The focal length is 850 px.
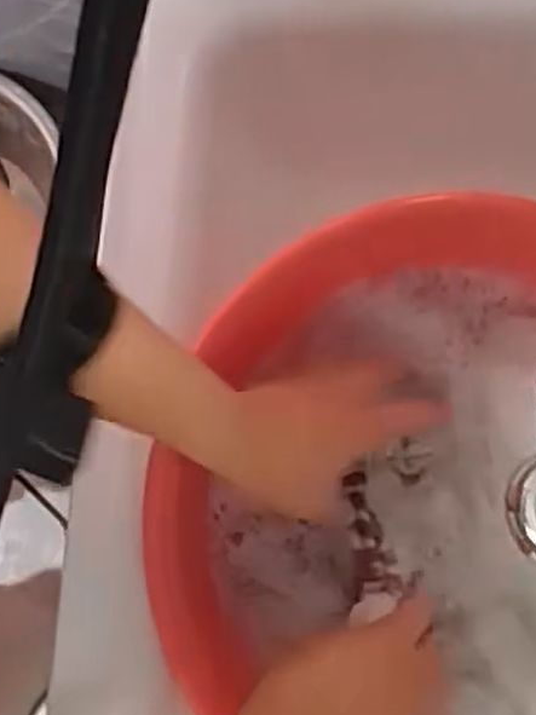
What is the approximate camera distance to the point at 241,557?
0.57 meters

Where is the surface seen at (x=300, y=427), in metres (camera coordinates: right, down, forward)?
(0.018, 0.036, 0.471)

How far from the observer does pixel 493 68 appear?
2.019 feet

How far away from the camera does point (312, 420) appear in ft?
1.56

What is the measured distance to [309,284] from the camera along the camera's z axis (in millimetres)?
538

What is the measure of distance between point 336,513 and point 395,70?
13.23 inches

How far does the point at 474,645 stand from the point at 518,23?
428mm

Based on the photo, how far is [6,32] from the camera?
4.352 feet

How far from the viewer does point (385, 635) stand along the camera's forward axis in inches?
20.48

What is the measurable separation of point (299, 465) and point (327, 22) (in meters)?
0.34

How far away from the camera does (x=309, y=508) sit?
489 mm

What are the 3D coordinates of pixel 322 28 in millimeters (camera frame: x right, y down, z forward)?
(42, -252, 619)

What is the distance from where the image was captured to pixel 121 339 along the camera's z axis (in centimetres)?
40.1

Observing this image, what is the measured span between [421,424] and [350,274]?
0.10m

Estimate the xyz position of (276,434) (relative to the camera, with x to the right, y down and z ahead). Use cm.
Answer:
(0.5, 3.9, 46.4)

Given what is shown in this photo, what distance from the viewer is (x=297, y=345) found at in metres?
0.58

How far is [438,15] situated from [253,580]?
0.42m
